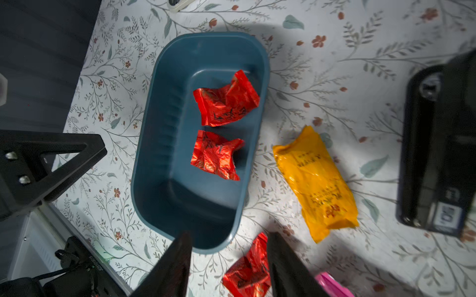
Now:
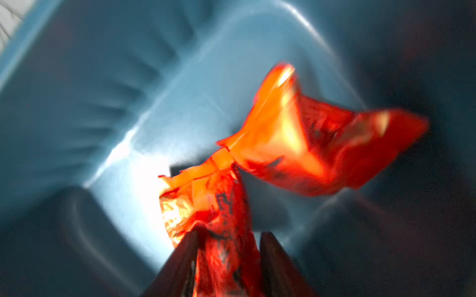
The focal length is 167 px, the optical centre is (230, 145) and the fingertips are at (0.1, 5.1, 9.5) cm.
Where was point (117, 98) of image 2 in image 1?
[167, 131]
